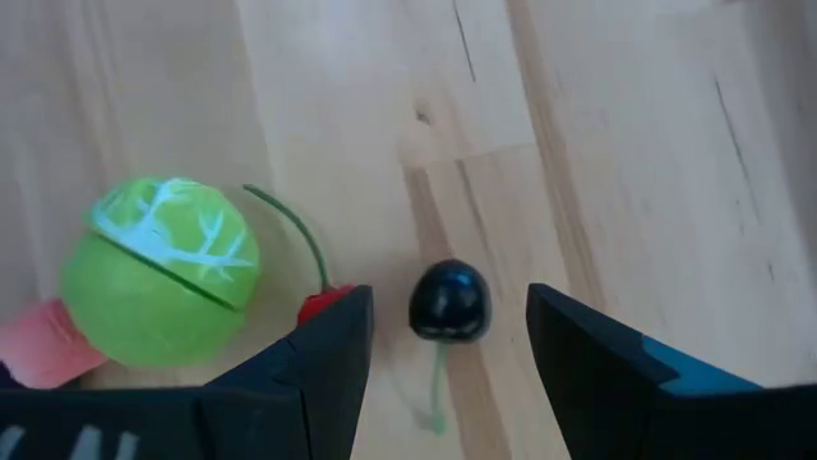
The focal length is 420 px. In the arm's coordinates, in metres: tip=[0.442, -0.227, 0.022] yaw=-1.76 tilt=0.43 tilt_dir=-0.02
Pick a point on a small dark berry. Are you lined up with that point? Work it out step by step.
Small dark berry: at (448, 303)
Where the gripper would land: (454, 298)
Error right in the picture ≈ -0.002 m
Error up in the picture ≈ -0.001 m
Picture right, in the arm's axes = (cos(yaw), sin(yaw)) = (cos(-1.76), sin(-1.76)) = (-0.188, -0.982)
Picture up, in the arm's axes = (-sin(yaw), cos(yaw)) = (0.982, -0.188)
Move = error right × picture right + error up × picture up = -0.002 × (-0.188, -0.982) + (-0.001) × (0.982, -0.188) = (-0.001, 0.002) m
Target = tip + move = (0.442, -0.227) + (-0.001, 0.002) = (0.441, -0.225) m
Length of the move = √((-0.001)² + 0.002²) = 0.002 m
Lined up (within 0.02 m)? 0.002 < 0.02, so yes
